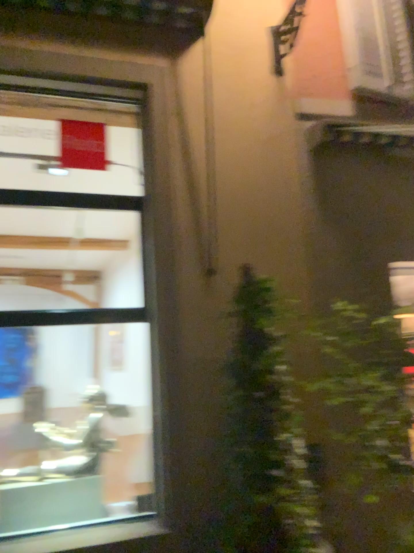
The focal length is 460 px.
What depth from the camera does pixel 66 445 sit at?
3070mm

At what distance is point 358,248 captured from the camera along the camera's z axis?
371 centimetres

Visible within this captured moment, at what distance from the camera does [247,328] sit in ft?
10.2

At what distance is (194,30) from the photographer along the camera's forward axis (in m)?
3.60

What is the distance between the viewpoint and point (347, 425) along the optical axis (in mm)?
3250

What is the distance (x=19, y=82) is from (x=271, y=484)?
3173 millimetres

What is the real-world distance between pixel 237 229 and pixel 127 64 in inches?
57.8

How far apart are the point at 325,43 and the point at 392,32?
0.56 m

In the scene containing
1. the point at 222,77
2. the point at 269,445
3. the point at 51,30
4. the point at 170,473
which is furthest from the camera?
the point at 222,77

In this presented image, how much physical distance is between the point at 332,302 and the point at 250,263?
763 mm

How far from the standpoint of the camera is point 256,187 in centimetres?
359

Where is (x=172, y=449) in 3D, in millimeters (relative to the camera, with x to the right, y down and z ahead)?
(-221, 1174, 3051)

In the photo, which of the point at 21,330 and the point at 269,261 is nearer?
the point at 21,330

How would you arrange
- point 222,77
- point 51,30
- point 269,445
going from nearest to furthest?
point 269,445 < point 51,30 < point 222,77

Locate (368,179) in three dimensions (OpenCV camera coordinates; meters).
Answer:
(1.34, -0.75, 3.83)

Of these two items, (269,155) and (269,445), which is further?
(269,155)

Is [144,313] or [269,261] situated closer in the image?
[144,313]

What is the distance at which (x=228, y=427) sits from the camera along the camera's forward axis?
2791 mm

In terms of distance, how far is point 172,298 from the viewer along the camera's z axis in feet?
10.8

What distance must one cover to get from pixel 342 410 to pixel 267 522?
94 centimetres

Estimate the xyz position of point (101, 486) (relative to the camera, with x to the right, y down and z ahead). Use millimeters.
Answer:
(-711, 1461, 3150)

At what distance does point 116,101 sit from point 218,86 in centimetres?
82

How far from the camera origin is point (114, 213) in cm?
331
